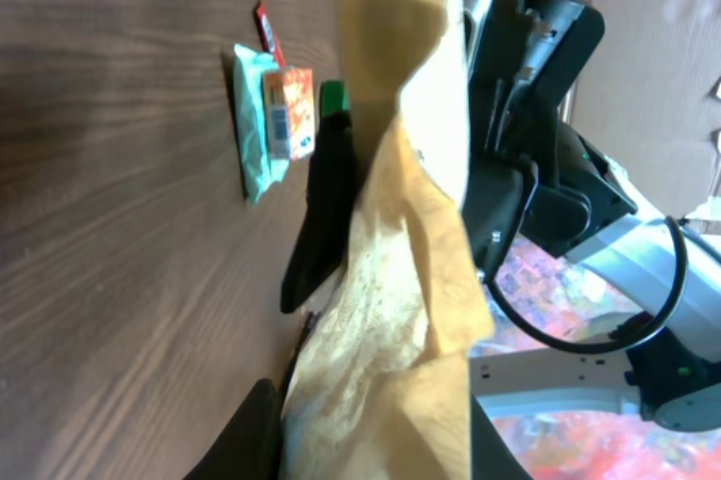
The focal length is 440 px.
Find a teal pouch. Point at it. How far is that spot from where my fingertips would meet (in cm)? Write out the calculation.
Where the fingertips would meet: at (338, 401), depth ~ 9.5 cm
Teal pouch: at (264, 170), depth ~ 39.2 cm
Forward = object depth - fingertip depth = 39.2 - 9.5 = 29.7 cm
Right of the fingertips ~ -6.8 cm
Down from the fingertips ~ -10.1 cm
Distance = sqrt(forward**2 + right**2 + down**2) = sqrt(29.7**2 + (-6.8)**2 + (-10.1)**2) = 32.1 cm
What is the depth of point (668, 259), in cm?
29.9
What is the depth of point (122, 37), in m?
0.228
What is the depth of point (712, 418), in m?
0.363
